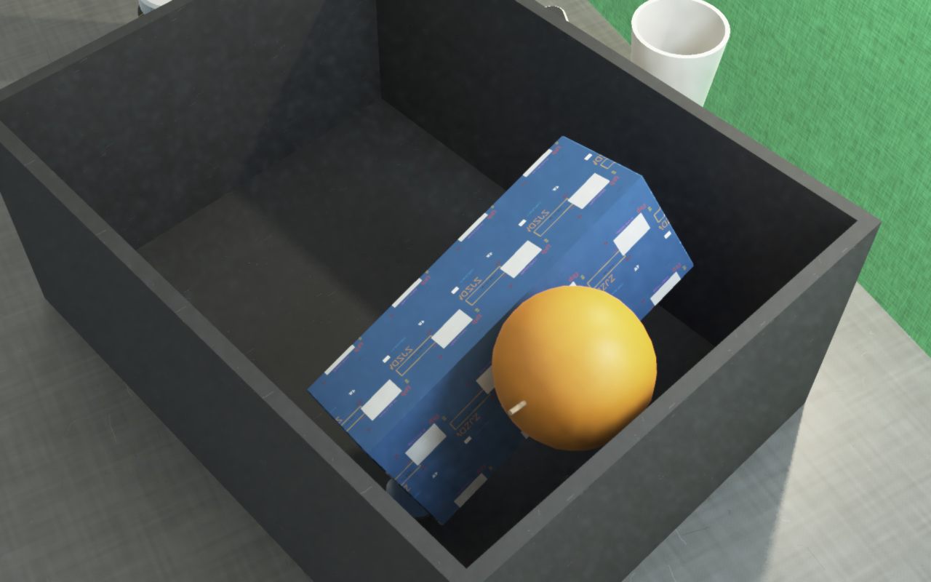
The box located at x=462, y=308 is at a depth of 618 millimetres.
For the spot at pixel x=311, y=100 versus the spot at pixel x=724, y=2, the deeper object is the spot at pixel x=724, y=2.
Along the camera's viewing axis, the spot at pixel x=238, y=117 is 816 millimetres out.
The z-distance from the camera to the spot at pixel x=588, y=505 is 537 millimetres.
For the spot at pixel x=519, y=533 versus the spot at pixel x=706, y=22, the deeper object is the spot at pixel x=706, y=22.
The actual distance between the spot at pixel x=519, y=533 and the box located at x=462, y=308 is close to 149 millimetres.
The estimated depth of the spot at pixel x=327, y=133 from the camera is 894 millimetres.
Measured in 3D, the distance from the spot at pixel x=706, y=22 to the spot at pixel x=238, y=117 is 337 millimetres.
